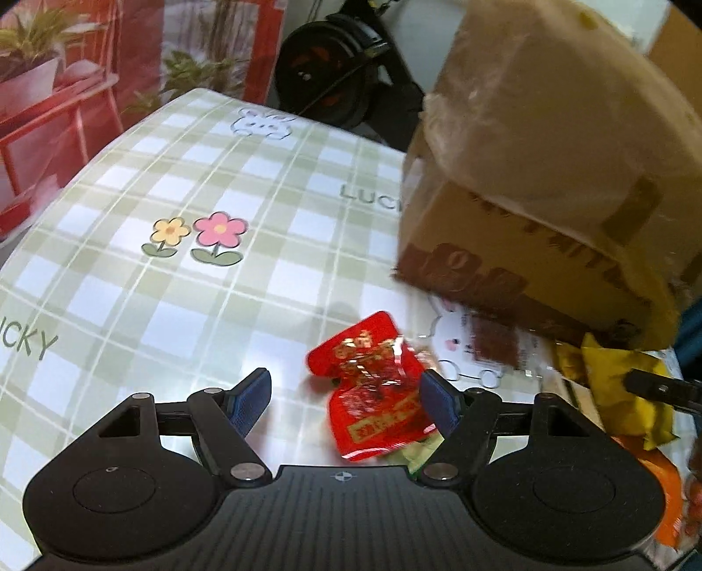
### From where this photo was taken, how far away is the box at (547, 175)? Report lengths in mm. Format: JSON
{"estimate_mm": 155}

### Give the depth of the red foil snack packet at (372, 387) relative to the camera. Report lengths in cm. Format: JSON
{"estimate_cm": 16.3}

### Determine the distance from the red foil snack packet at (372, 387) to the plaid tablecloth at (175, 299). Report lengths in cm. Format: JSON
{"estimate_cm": 13.6}

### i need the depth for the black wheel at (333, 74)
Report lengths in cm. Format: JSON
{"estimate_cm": 97.0}

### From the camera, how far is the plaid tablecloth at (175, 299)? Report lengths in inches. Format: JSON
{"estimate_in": 7.6}

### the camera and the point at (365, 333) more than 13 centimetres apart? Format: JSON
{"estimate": true}

